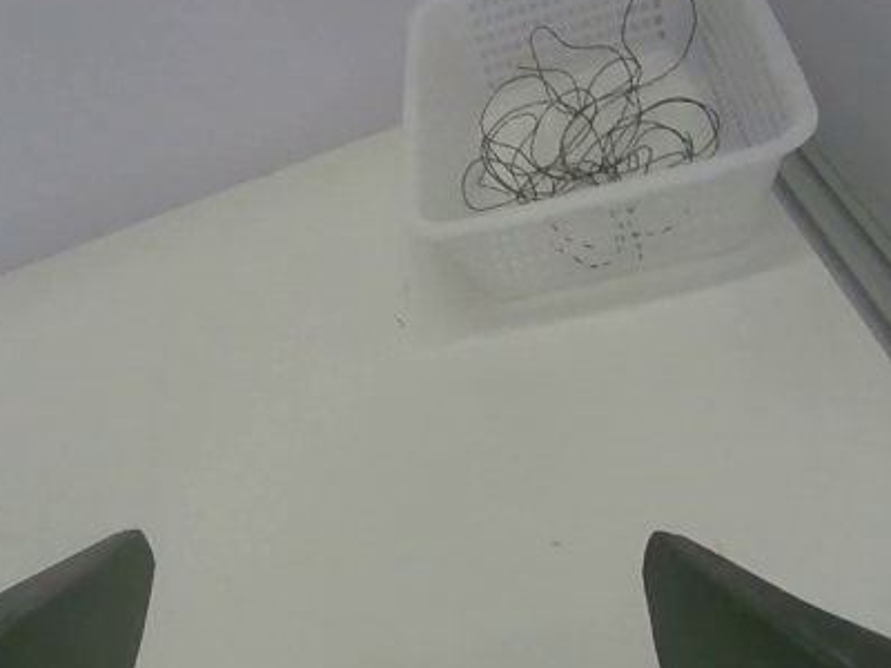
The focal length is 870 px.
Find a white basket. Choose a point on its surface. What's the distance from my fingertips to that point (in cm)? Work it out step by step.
Where the fingertips would meet: at (388, 546), depth ~ 14.9 cm
White basket: at (595, 232), depth ~ 59.7 cm
Forward = object depth - fingertip depth = 59.7 - 14.9 = 44.8 cm
Right of the fingertips ~ 13.8 cm
Down from the fingertips ~ -16.3 cm
Total distance = sqrt(forward**2 + right**2 + down**2) = sqrt(44.8**2 + 13.8**2 + (-16.3)**2) = 49.6 cm
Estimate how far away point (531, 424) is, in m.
0.583
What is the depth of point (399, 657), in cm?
50.6
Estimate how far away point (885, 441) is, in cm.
49.1
